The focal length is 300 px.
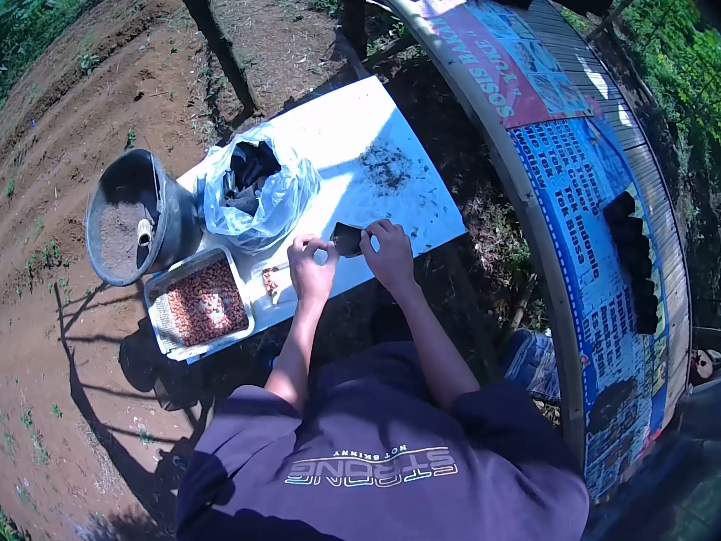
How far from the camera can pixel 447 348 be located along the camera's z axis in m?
0.42

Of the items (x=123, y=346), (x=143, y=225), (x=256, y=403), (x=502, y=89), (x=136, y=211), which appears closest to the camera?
(x=256, y=403)

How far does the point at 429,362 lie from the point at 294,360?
20.9 cm

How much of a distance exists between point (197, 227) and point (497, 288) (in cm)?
127.5

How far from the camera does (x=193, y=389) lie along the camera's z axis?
1.14 m

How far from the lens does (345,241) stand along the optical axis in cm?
53.5

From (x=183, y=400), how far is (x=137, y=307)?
51.1cm

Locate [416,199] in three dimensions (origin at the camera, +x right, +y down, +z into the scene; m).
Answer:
(0.131, -0.166, 0.670)

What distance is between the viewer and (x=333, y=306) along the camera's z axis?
1.24 meters

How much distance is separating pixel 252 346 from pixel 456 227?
109.8cm

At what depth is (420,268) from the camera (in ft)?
4.37

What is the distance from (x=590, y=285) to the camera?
604 mm

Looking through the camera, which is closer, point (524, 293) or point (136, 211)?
point (136, 211)

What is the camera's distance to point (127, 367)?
1.09 meters

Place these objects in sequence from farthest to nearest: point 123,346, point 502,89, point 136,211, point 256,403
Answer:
point 123,346 > point 502,89 > point 136,211 > point 256,403

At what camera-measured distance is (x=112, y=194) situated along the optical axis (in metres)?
0.52

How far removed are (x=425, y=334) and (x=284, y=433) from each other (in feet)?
0.83

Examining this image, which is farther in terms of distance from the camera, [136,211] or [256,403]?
[136,211]

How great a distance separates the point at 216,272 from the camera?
2.156 ft

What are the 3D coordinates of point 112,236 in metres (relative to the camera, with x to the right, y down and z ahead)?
(-0.601, -0.090, 0.525)

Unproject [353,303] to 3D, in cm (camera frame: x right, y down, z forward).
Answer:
(-3.2, 14.4, 129.2)

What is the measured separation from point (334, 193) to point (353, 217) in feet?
0.25

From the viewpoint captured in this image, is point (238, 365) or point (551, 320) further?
point (238, 365)
